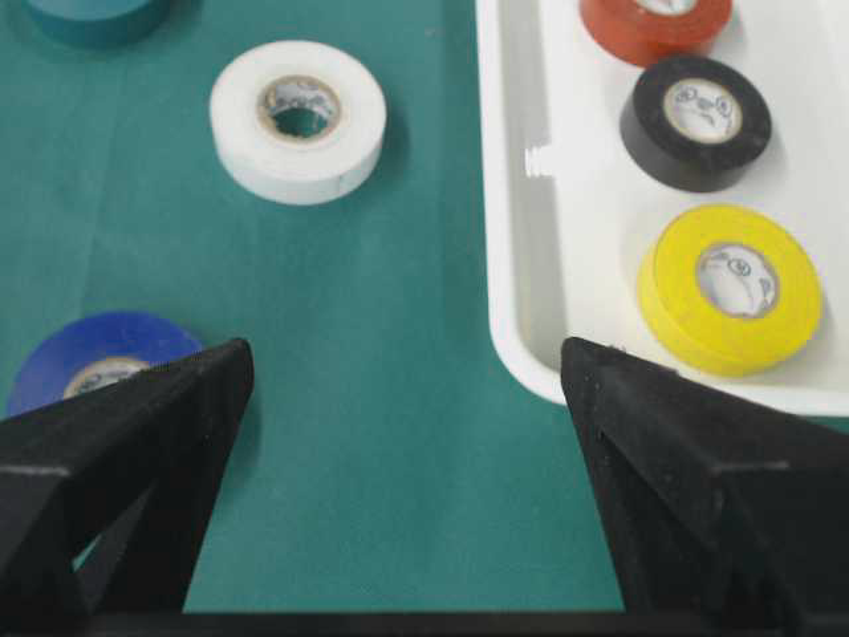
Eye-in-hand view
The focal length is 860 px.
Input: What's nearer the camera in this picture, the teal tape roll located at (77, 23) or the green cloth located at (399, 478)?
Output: green cloth
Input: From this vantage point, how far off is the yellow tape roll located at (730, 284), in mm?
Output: 370
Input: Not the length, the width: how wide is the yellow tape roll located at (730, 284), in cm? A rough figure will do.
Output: 7
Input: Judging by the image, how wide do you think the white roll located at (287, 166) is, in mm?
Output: 74
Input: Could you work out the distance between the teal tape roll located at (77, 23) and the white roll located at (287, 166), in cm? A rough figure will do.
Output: 12
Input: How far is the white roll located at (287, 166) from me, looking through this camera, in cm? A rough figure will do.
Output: 36
